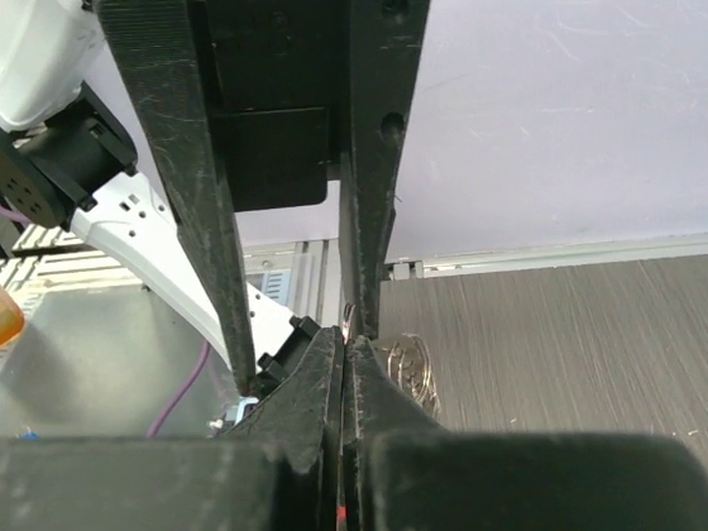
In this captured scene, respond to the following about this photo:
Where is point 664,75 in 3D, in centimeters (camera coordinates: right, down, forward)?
(35.0, -21.4, 61.7)

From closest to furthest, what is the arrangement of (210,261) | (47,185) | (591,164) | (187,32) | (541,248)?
(187,32)
(210,261)
(47,185)
(591,164)
(541,248)

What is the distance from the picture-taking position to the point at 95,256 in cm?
85.9

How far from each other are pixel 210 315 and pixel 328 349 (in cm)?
33.5

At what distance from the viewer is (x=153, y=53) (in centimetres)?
13.9

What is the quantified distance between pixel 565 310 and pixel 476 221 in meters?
0.18

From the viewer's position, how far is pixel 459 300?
2.246 feet

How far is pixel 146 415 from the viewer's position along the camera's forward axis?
0.62 metres

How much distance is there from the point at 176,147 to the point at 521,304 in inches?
22.73

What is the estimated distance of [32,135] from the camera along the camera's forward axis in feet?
1.33

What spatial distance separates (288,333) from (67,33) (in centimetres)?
27.4

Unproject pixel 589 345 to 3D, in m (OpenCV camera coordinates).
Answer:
(0.263, 0.090, 0.605)

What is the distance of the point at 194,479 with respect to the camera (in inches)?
1.29

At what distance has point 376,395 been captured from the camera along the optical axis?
0.10 meters

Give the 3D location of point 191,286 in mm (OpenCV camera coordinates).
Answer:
(-130, 17, 439)

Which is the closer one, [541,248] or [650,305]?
[650,305]

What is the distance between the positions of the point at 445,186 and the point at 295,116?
1.871 feet

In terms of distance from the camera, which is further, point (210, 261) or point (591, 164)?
point (591, 164)

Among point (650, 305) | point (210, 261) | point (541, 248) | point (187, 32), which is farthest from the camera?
point (541, 248)

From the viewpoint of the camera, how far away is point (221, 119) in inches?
6.68

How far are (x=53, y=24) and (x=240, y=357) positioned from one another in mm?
240

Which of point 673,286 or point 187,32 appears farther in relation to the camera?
point 673,286

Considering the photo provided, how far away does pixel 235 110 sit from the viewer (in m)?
0.17
